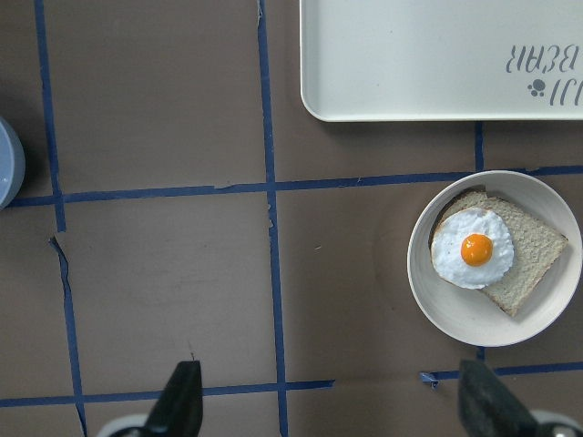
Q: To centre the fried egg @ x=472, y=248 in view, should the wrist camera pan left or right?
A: right
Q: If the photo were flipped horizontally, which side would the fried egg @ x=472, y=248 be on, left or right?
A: left
